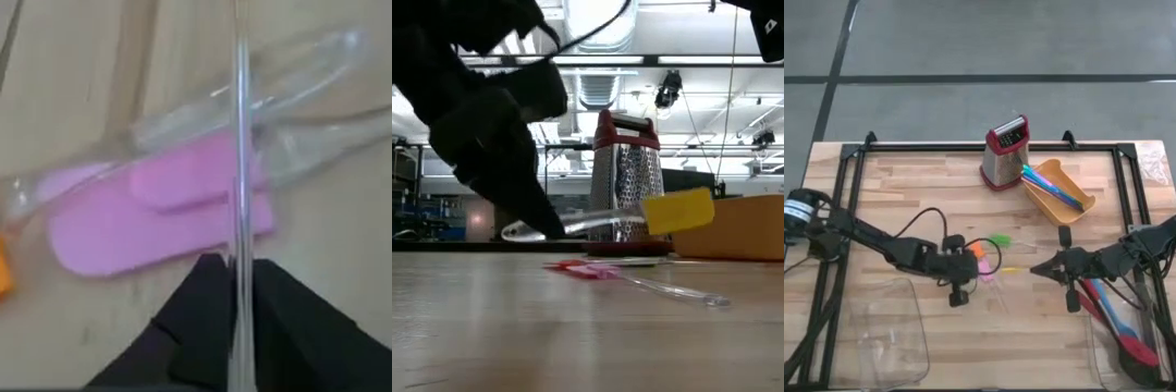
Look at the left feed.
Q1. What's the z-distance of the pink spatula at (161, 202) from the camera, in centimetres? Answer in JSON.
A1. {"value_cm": 14.5}

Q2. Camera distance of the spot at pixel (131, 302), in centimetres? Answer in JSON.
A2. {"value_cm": 14.0}

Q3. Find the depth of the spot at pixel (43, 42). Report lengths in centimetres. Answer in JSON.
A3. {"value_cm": 16.5}

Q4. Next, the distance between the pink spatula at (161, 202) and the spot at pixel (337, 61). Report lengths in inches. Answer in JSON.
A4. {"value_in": 2.9}

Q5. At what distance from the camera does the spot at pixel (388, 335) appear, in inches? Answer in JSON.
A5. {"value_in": 5.5}

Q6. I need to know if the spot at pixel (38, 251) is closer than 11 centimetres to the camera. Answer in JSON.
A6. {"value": false}

